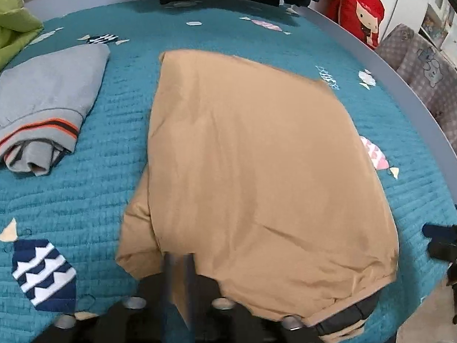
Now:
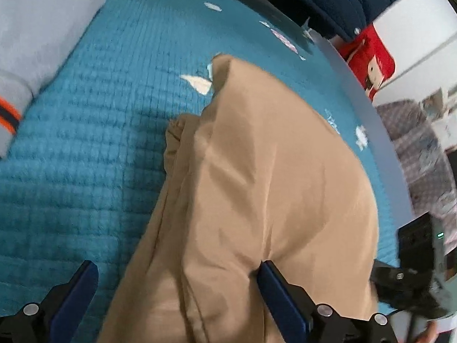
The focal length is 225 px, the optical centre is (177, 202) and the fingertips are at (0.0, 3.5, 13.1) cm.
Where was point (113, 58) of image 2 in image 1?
[127, 84]
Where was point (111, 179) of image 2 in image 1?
[138, 146]
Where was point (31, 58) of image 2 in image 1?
[74, 96]
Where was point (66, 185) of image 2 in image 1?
[112, 155]
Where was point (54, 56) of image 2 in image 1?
[88, 92]
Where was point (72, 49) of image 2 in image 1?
[99, 87]
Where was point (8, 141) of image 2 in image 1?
[74, 143]
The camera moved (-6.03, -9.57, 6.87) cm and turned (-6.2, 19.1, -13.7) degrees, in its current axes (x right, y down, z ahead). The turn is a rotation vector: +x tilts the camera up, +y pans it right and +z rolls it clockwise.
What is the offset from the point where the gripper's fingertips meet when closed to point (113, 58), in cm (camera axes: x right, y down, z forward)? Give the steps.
In image 1: (127, 84)
Lens distortion: significant, but it mostly cancels in the depth
Without the rotation = (127, 84) rotated by (6.2, -19.1, 13.7) degrees = (73, 13)
Shift in y = 13 − 58 = -45 px
Pixels from centre = 13 − 202 = -189 px
Depth = (focal length × move down − pixels from centre × move ahead) ÷ shift = (225 × (-9.57) − (-189) × 6.87) ÷ (-45) = (-2153.25 − (-1298.43)) ÷ (-45) = -854.82 ÷ (-45) = 19.0 cm
Right of the camera ≈ -6.5 cm
Down from the camera ≈ -14.8 cm
Offset = (right, down, depth) − fingertips = (-6.5, -14.8, 19.0) − (0.0, 3.5, 13.1) = (-6.5, -18.3, 5.9) cm
If I closed now, would that point be between the fingertips? no
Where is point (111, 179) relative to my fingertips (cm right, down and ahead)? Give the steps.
In image 1: (138, 146)
Lens distortion: small
Without the rotation = (138, 146) rotated by (6.2, -19.1, 13.7) degrees = (71, 92)
Shift in y = 92 − 179 = -87 px
Pixels from centre = 92 − 202 = -110 px
Depth = (focal length × move down − pixels from centre × move ahead) ÷ shift = (225 × (-9.57) − (-110) × 6.87) ÷ (-87) = (-2153.25 − (-755.7)) ÷ (-87) = -1397.55 ÷ (-87) = 16.1 cm
Right of the camera ≈ -4.9 cm
Down from the camera ≈ -1.7 cm
Offset = (right, down, depth) − fingertips = (-4.9, -1.7, 16.1) − (0.0, 3.5, 13.1) = (-4.9, -5.2, 3.0) cm
If I closed now, would that point be between the fingertips? no
